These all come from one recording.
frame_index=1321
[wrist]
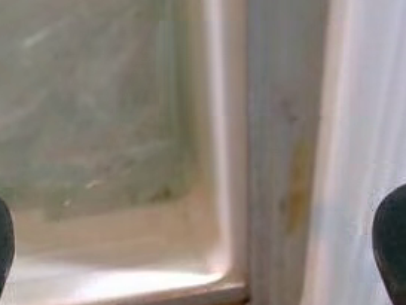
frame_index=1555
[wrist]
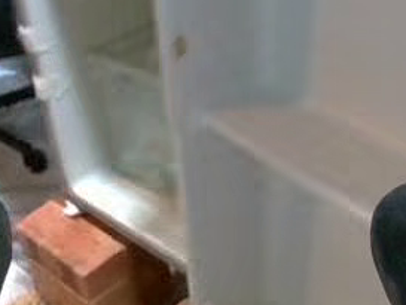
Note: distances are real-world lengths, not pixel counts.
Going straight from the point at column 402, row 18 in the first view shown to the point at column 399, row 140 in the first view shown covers 4 centimetres.
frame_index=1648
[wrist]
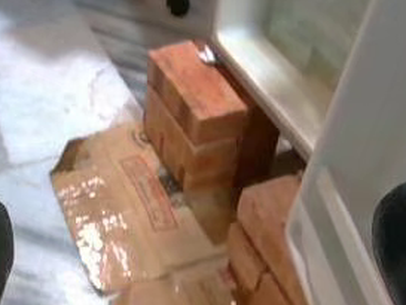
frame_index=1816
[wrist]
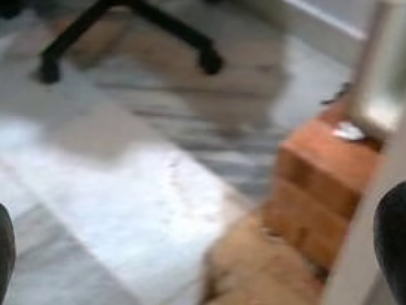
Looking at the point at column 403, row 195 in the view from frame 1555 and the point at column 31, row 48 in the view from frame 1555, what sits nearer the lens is the point at column 403, row 195 in the view from frame 1555.
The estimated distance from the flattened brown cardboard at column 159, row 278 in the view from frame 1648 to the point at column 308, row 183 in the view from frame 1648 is 40 centimetres.
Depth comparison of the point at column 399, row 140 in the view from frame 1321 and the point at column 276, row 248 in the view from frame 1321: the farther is the point at column 276, row 248 in the view from frame 1321.
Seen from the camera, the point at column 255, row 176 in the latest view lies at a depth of 113 centimetres.
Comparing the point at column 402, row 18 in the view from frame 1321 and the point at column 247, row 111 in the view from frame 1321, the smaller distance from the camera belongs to the point at column 402, row 18 in the view from frame 1321.
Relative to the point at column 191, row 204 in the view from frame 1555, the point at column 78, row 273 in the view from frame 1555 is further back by 40 centimetres.
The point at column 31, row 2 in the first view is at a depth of 36 centimetres.
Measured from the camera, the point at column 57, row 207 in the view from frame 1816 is 104 centimetres away.
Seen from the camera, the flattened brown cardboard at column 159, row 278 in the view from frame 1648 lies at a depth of 94 centimetres.
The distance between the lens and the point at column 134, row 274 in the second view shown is 100 centimetres.
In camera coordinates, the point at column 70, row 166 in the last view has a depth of 112 centimetres.
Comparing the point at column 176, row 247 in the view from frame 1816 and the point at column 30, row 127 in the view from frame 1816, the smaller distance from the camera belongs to the point at column 176, row 247 in the view from frame 1816.
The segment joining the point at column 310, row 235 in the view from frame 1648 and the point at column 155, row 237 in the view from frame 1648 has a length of 43 centimetres.
